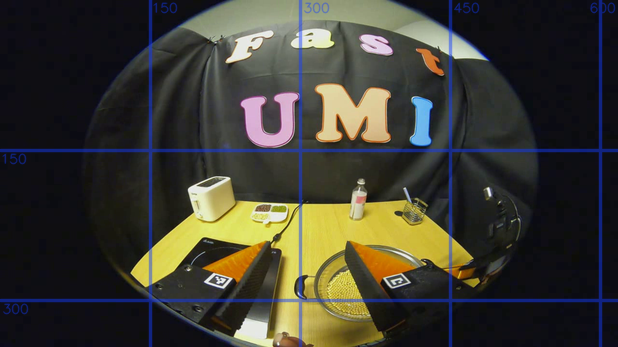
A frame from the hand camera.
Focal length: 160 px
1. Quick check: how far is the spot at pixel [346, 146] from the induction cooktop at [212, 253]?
67.7 centimetres
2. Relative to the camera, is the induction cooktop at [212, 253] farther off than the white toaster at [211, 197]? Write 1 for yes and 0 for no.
0
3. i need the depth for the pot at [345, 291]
24.1 centimetres
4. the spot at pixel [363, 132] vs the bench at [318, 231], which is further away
the spot at pixel [363, 132]
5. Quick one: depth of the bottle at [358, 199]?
56.6 centimetres
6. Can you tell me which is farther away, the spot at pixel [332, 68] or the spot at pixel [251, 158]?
the spot at pixel [251, 158]
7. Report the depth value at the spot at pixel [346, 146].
66.2 centimetres
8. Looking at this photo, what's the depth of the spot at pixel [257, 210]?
63.1 centimetres
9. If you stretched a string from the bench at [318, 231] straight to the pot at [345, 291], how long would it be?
29.3 centimetres
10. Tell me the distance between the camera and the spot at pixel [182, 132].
58.7 centimetres
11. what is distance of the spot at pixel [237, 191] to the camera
80.7 centimetres
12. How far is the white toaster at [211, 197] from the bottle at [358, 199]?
58.0 centimetres
